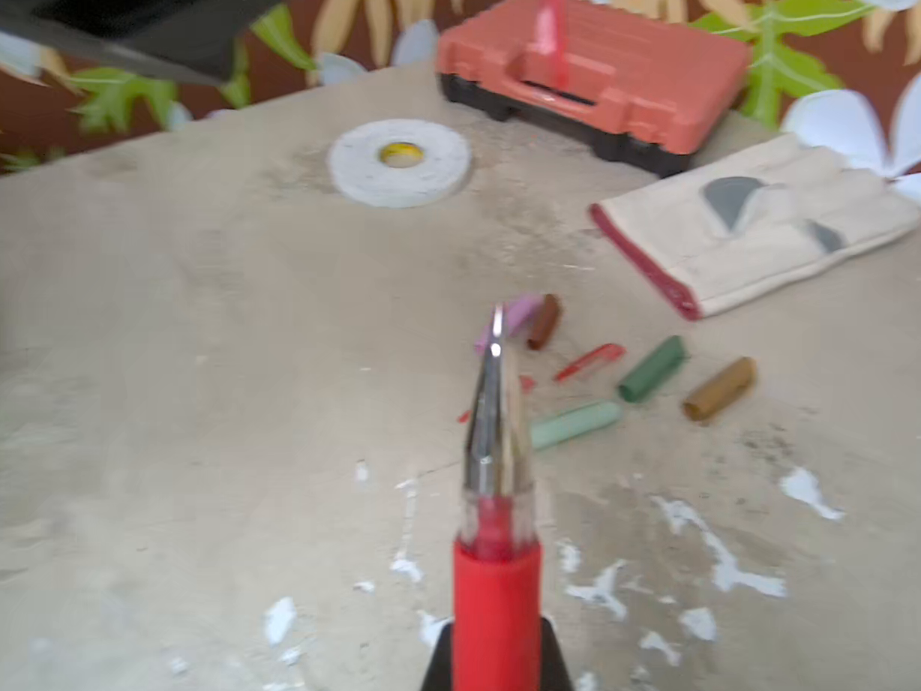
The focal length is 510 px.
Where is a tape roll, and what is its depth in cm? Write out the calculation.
Pixel: (421, 147)
Endpoints: (328, 163), (469, 163)
Apparent size = 469 - 328 = 141 px
True size ~ 12.0 cm
Depth = focal length * true size / apparent size = 510 * 12.0 / 141 = 43.4 cm
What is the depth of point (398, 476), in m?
0.269
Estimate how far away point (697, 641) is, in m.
0.226
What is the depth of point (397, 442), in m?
0.282
